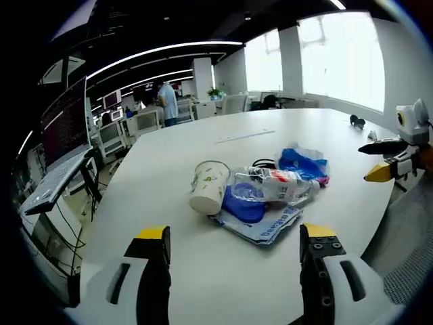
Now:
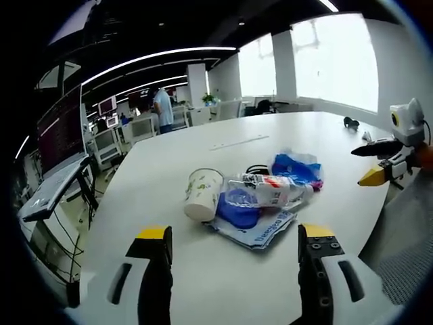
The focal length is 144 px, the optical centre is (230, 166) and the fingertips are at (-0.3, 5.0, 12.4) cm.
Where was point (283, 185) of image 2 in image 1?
[290, 180]
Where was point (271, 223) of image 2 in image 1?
[277, 218]
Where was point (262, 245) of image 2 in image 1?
[268, 240]
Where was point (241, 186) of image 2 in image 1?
[247, 180]
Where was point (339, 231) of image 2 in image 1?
[342, 230]
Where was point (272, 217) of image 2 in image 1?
[279, 212]
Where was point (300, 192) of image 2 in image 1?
[307, 188]
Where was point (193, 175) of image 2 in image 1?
[199, 167]
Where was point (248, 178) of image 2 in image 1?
[255, 171]
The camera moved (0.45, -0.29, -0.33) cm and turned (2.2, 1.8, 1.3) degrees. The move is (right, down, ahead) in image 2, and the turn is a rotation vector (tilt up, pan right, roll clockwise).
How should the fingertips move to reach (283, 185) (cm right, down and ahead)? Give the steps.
Same point in image 1: (290, 180)
Lens distortion: small
Without the rotation = (290, 180) rotated by (-2.2, -1.8, -1.3) degrees = (285, 184)
Parallax in x = 285 - 283 = 2 px, too small to triangulate
Estimated depth ≈ 23.8 cm
Right of the camera ≈ 9.2 cm
Down from the camera ≈ 3.3 cm
From the fingertips = (right, down, depth) - fingertips = (9.2, 3.3, 23.8) - (-0.3, 5.0, 12.4) = (9.5, -1.7, 11.4) cm
Would the fingertips close on that exact spot? no
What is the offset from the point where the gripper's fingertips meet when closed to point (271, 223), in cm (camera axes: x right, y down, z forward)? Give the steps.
Same point in image 1: (277, 218)
Lens distortion: small
Without the rotation = (277, 218) rotated by (-2.2, -1.8, -1.3) degrees = (274, 223)
Parallax in x = 274 - 271 = 3 px, too small to triangulate
Estimated depth ≈ 22.1 cm
Right of the camera ≈ 6.9 cm
Down from the camera ≈ 9.5 cm
From the fingertips = (right, down, depth) - fingertips = (6.9, 9.5, 22.1) - (-0.3, 5.0, 12.4) = (7.2, 4.5, 9.7) cm
Would the fingertips close on that exact spot? no
